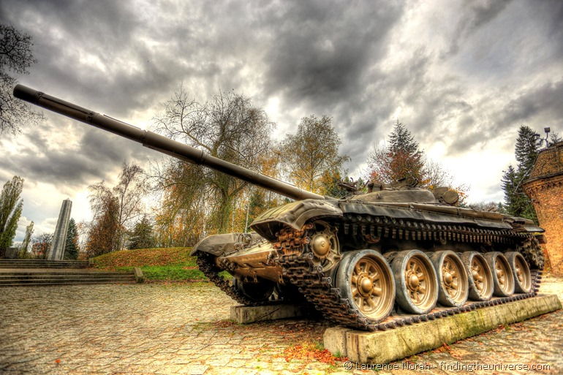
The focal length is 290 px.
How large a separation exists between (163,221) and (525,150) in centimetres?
4399

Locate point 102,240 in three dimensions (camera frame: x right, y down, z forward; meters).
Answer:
(-17.42, 5.20, 28.28)

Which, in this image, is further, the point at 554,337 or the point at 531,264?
the point at 531,264

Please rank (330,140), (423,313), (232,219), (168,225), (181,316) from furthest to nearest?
(330,140), (232,219), (168,225), (181,316), (423,313)

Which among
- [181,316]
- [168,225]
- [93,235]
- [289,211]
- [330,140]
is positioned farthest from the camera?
[93,235]

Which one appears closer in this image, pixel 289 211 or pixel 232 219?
pixel 289 211

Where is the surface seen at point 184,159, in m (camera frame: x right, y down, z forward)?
(-1.70, -0.49, 5.10)

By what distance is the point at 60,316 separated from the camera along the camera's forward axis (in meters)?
6.61

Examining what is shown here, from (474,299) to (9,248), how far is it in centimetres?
2881

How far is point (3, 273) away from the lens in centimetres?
1310

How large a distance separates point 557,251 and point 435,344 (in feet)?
53.9

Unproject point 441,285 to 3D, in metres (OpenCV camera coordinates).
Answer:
(2.66, 1.62, 4.80)

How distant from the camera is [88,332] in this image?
17.1ft

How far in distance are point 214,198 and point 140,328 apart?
10.5 m

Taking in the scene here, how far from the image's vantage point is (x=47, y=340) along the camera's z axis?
4613 mm

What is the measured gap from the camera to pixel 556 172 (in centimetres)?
1500

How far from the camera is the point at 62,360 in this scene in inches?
144

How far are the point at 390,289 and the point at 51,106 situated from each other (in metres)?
5.62

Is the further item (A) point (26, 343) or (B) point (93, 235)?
(B) point (93, 235)

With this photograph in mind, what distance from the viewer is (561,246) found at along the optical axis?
48.8 ft

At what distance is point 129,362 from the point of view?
3570 millimetres

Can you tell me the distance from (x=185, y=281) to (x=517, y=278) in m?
14.0

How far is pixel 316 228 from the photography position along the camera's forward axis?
384 centimetres
